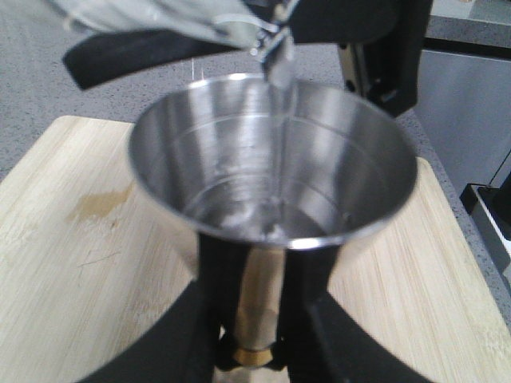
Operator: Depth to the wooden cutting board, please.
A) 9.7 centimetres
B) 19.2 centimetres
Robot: B
